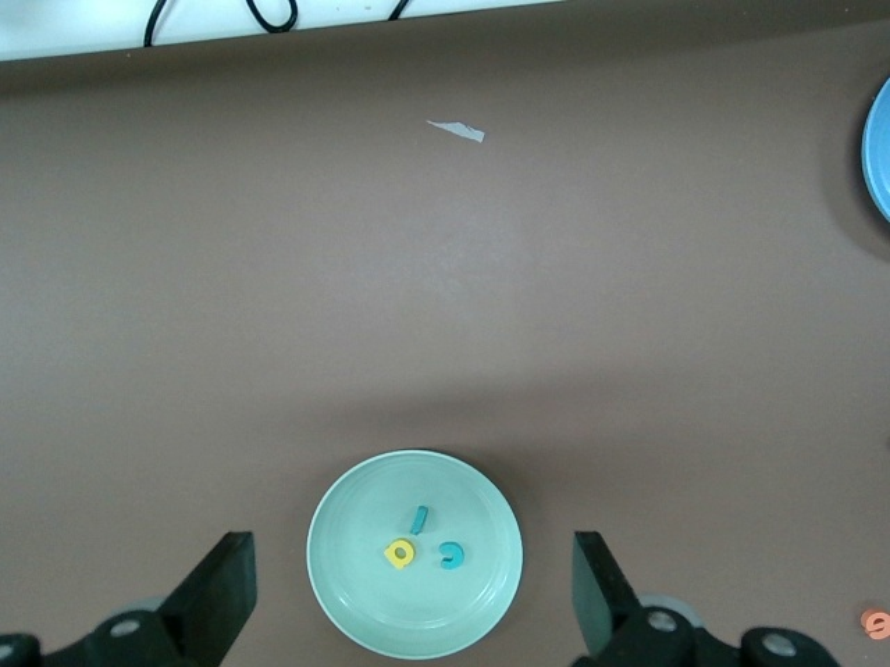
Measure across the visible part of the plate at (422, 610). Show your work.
Actual size: about 19.7 cm
Opposite edges: (308, 555), (522, 555)
Size in pixels = 522 - 308 = 214 px
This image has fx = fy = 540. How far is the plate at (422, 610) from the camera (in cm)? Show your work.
Distance = focal length * actual size / size in pixels = 540 * 19.7 / 214 = 49.7 cm
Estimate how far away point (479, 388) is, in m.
0.509
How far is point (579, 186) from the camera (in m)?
0.498
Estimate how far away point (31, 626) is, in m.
0.529
